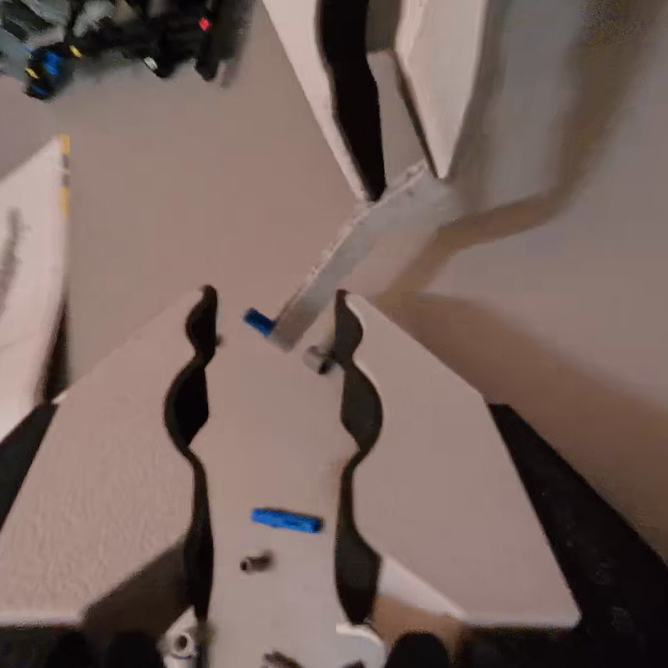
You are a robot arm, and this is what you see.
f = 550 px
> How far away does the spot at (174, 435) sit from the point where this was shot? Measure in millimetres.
86 millimetres
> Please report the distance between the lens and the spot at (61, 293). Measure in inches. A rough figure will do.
11 inches
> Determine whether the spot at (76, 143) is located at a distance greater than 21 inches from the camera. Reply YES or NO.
NO
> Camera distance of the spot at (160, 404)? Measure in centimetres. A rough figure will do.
9 centimetres
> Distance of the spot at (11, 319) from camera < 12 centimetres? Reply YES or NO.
NO
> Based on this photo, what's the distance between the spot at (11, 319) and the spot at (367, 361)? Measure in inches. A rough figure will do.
10 inches
